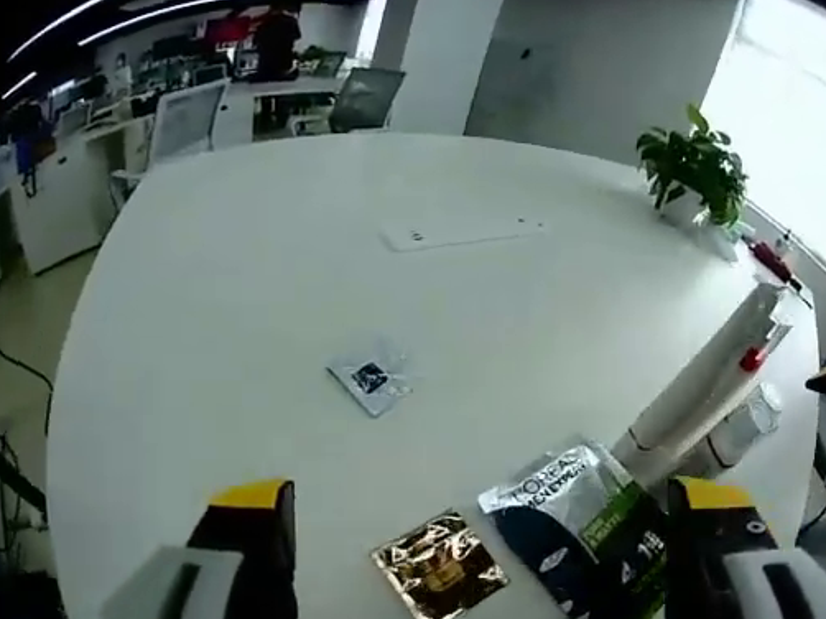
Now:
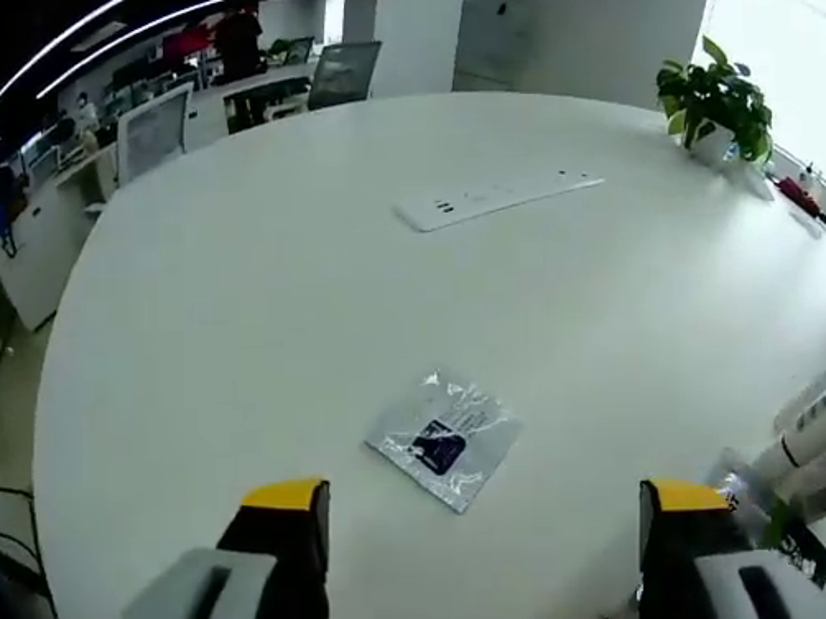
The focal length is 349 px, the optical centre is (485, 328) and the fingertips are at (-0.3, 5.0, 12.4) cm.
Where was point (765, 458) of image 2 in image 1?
[621, 441]
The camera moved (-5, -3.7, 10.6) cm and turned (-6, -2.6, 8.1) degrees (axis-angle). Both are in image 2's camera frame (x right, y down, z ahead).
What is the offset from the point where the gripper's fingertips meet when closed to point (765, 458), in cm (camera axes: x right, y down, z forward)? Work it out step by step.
Match in image 1: (621, 441)
Lens distortion: too large to triangulate
Estimated depth ≈ 16.1 cm
Right of the camera ≈ 18.5 cm
Down from the camera ≈ 8.6 cm
Offset = (right, down, depth) - fingertips = (18.5, 8.6, 16.1) - (-0.3, 5.0, 12.4) = (18.8, 3.6, 3.7) cm
If I closed now, would that point be between the fingertips? no
